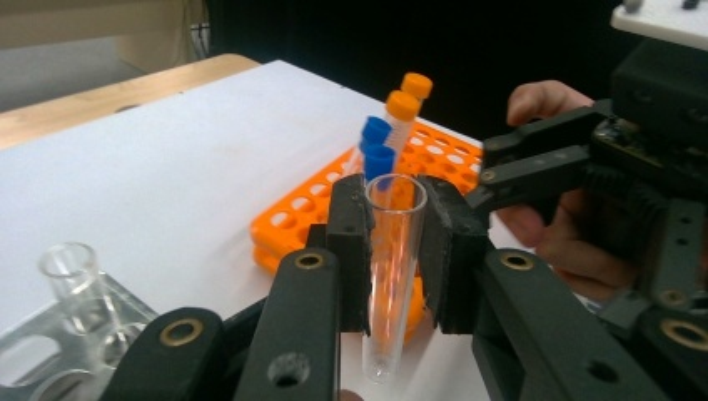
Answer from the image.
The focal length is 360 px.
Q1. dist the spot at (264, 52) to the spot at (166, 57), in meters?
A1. 0.613

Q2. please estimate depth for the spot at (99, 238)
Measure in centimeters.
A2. 26.3

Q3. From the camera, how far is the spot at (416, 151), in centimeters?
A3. 34.9

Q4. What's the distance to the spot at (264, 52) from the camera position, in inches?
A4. 55.0

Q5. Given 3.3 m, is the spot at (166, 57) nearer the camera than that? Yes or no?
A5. Yes

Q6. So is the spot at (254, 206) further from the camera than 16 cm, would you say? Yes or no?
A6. Yes

